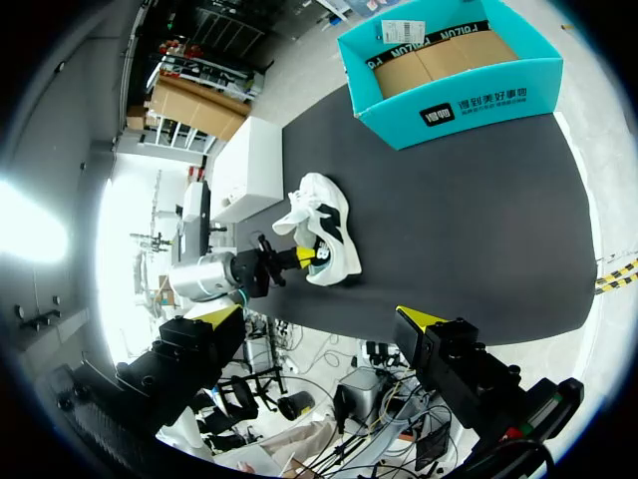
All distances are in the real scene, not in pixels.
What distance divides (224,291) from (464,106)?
617 mm

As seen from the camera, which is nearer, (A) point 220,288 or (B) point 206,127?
(A) point 220,288

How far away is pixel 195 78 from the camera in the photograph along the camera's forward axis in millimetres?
2122

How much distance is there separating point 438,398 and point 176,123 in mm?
5771

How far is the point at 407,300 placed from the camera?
38.5 centimetres

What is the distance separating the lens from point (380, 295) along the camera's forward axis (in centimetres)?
42.8

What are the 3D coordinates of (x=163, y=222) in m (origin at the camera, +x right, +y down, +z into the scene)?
(-3.299, -0.286, 3.549)

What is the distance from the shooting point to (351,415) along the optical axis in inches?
35.23

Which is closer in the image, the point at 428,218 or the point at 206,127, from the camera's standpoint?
the point at 428,218

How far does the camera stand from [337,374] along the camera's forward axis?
141.1 centimetres

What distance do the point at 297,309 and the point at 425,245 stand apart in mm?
421

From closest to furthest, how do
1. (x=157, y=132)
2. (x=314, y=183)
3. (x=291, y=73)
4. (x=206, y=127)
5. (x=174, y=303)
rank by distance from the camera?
(x=314, y=183)
(x=291, y=73)
(x=206, y=127)
(x=174, y=303)
(x=157, y=132)

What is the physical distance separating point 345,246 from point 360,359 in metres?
1.05

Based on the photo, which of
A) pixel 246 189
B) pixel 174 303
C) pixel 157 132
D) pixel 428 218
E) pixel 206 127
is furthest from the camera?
pixel 157 132

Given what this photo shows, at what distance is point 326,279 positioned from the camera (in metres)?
0.43

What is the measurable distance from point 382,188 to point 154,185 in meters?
5.31

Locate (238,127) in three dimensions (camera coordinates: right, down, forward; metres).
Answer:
(-1.462, -1.931, 3.211)

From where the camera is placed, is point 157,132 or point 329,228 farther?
point 157,132

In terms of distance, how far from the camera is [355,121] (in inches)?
19.54

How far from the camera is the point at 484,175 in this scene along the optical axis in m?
0.28

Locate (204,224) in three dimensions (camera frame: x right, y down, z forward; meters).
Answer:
(-0.977, -0.098, 1.591)

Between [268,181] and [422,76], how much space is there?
1.789 ft

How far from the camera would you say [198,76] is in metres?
2.17
